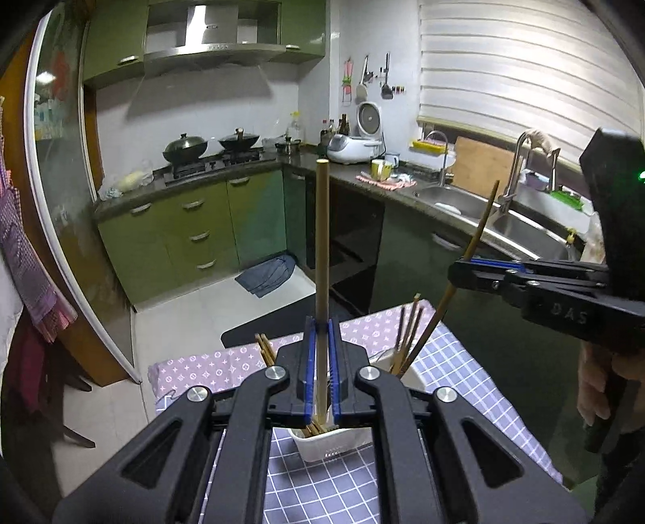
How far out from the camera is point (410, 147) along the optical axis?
53.49 inches

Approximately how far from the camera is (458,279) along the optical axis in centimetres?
15.5

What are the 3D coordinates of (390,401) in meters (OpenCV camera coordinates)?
(0.021, 0.041, 0.065)

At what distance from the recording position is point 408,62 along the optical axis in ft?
3.597

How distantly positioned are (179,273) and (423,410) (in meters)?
1.759

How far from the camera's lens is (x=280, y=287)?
1751mm

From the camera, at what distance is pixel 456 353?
42.3 centimetres

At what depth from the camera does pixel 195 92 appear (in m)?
1.381

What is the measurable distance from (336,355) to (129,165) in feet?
6.711

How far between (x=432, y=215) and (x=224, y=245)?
1.345 metres

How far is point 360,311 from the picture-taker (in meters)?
1.433

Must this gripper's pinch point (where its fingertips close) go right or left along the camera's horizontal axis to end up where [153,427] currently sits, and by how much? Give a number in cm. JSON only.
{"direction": "left", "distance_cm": 4.7}

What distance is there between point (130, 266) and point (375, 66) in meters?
2.102

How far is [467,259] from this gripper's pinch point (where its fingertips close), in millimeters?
116

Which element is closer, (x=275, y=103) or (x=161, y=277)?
(x=161, y=277)

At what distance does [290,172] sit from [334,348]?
1572 mm

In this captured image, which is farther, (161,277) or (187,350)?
(161,277)

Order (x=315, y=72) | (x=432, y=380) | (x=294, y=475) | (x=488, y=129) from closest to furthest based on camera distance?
1. (x=294, y=475)
2. (x=432, y=380)
3. (x=488, y=129)
4. (x=315, y=72)

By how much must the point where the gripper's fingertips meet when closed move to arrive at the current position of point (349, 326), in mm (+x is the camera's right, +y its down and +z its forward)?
(62, 94, 367)

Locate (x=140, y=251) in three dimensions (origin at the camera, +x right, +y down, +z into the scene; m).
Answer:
(-1.122, -0.079, 1.262)

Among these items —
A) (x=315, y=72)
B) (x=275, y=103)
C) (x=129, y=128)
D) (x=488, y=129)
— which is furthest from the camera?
(x=275, y=103)

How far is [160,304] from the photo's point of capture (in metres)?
1.530

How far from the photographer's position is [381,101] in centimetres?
137.6

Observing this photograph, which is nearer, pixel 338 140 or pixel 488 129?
pixel 488 129

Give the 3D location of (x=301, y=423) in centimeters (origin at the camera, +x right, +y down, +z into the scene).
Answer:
(-0.6, 4.9, 6.5)

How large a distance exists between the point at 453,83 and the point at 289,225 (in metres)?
1.492

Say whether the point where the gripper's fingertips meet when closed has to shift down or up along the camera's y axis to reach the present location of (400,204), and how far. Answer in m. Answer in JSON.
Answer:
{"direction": "up", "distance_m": 0.266}
